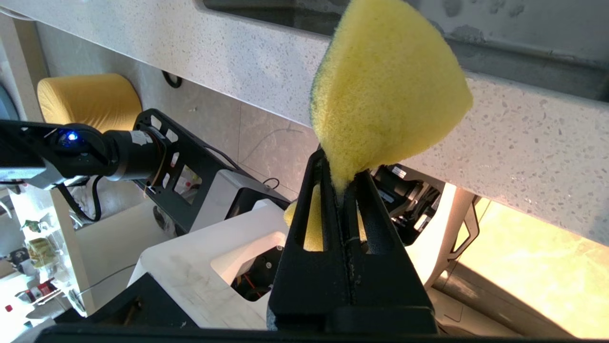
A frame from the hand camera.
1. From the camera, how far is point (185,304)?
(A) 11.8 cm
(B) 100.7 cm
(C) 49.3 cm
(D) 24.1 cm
D
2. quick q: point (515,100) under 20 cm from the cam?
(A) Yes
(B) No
B
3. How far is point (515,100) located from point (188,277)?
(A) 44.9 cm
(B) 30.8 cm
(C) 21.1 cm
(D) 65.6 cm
B
